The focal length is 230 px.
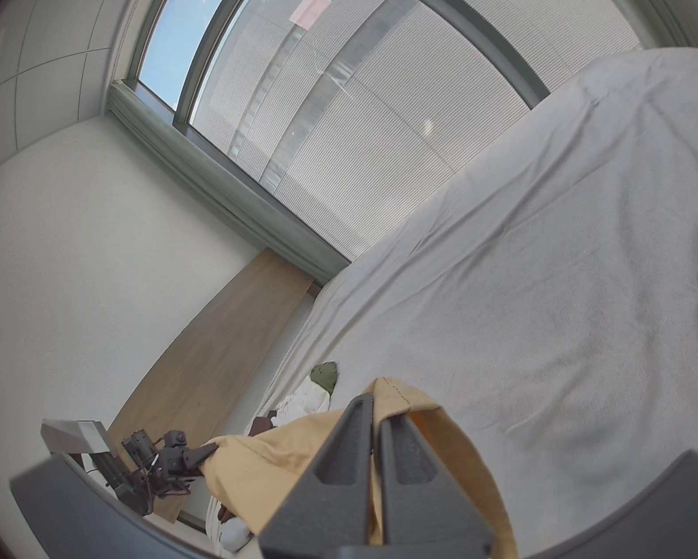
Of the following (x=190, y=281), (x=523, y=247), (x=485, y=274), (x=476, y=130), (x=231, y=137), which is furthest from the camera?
(x=231, y=137)

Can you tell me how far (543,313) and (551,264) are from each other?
0.245 ft

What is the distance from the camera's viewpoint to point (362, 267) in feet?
3.46

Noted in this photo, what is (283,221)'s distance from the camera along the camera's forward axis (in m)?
1.33

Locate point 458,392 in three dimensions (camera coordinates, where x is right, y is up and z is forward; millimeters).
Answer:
(129, -137, 240)

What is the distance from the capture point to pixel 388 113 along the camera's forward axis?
93.4 centimetres

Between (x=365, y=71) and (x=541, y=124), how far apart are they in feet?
2.70

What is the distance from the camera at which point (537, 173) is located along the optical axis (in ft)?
1.15

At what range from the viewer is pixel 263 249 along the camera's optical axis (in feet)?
4.94

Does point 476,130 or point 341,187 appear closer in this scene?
point 476,130

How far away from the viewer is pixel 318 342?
83.3cm

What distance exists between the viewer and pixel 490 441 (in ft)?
0.54

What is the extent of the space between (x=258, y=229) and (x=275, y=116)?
67.2 cm

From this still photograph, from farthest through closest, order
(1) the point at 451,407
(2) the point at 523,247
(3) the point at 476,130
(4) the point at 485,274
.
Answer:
1. (3) the point at 476,130
2. (4) the point at 485,274
3. (2) the point at 523,247
4. (1) the point at 451,407

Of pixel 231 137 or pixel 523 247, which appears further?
pixel 231 137

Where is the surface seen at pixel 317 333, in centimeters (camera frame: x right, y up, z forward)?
(-13.1, -21.9, 92.7)

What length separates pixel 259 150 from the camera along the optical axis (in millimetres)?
1269

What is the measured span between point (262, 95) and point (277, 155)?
373 millimetres

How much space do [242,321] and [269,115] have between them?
1147 mm

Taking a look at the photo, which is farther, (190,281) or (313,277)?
(313,277)

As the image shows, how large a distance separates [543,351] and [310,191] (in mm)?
1378

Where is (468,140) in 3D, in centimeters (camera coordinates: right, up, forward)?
(54.5, 65.4, 87.6)

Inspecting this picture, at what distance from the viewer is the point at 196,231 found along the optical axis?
4.279 feet
